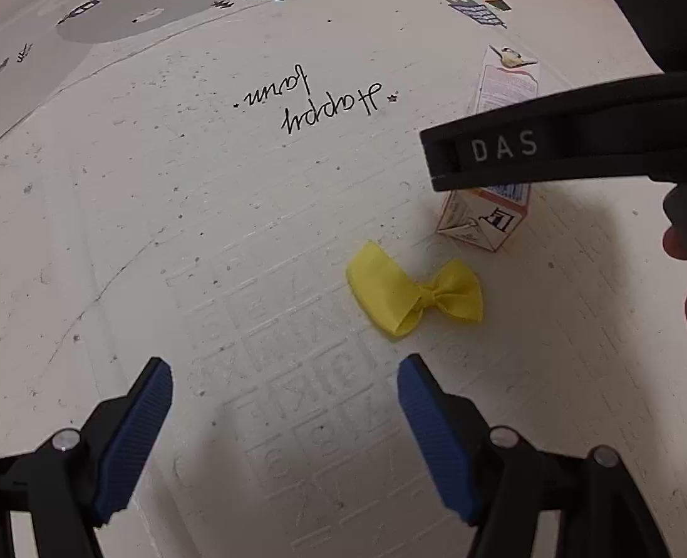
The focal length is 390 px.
[request] Of the two, the spot at pixel [539, 122] and the spot at pixel [32, 44], which is closest to the camera?
(1) the spot at pixel [32, 44] (2) the spot at pixel [539, 122]
[reply] 2
[request] Of the two, the spot at pixel [523, 10] and the spot at pixel [270, 403], which is closest to the camera?
(1) the spot at pixel [270, 403] (2) the spot at pixel [523, 10]
[reply] 1
[request] Of the two, the spot at pixel [427, 85] and the spot at pixel [407, 433], which is closest to the camera?
(1) the spot at pixel [407, 433] (2) the spot at pixel [427, 85]
[reply] 1
[request] How far off is the spot at pixel [461, 329] from whoever took this picture?
(1) 62 millimetres (2) 106 millimetres (3) 36 millimetres (4) 181 millimetres
[reply] 4
[request] Find the distance between the spot at pixel [427, 85] and the spot at pixel [32, 44].
(1) 447 millimetres (2) 628 millimetres
[reply] 2
[request] Distance from the spot at pixel [407, 433] to the spot at pixel [461, 329]?
(1) 98 millimetres (2) 56 millimetres
[reply] 2
